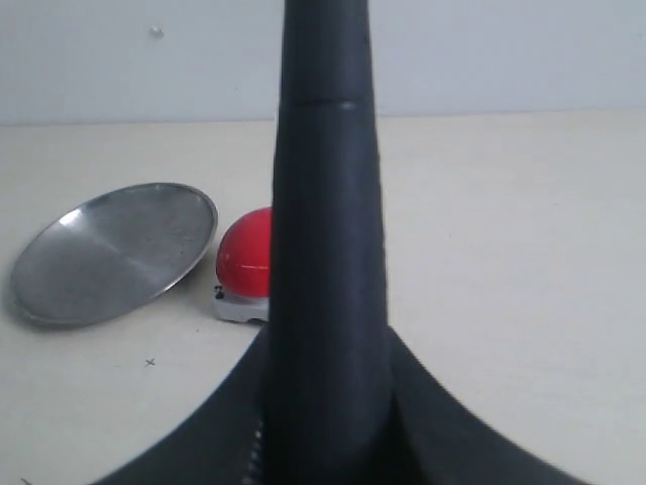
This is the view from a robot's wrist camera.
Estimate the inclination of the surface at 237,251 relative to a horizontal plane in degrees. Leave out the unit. 39
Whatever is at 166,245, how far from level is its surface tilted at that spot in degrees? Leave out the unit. 3
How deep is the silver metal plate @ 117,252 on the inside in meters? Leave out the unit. 0.014
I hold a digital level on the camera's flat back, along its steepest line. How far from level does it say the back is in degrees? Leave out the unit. 49
